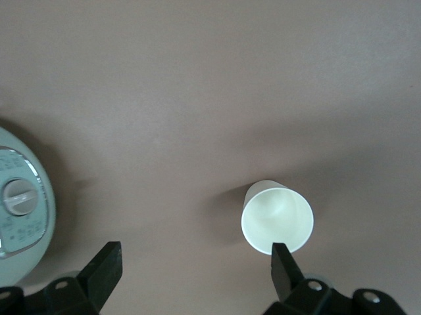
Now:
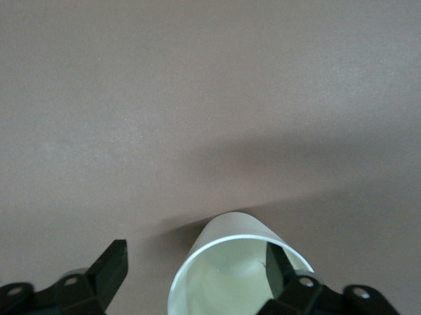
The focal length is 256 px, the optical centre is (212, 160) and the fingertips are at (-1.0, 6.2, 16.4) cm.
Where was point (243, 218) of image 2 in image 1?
[270, 182]
